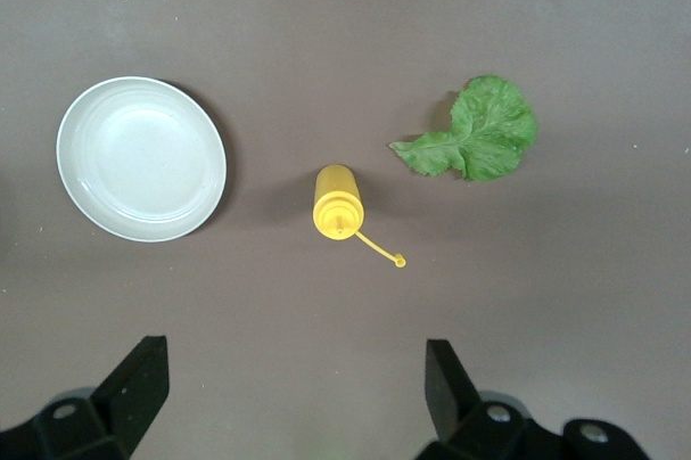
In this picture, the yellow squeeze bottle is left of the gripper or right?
To bring the tool in line with the yellow squeeze bottle, nudge it right.
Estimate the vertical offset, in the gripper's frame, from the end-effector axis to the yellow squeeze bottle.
Viewed through the wrist-mounted camera, the yellow squeeze bottle is displaced vertically from the gripper's boresight by 1.9 cm up.
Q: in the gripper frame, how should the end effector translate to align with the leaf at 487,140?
To aim the arm at the leaf at 487,140, jog it 20.1 cm to the right and 7.5 cm up.
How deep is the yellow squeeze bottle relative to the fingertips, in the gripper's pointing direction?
The approach-axis offset between the TCP and the yellow squeeze bottle is 24.4 cm.
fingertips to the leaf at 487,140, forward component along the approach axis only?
The approach-axis offset between the TCP and the leaf at 487,140 is 36.6 cm.
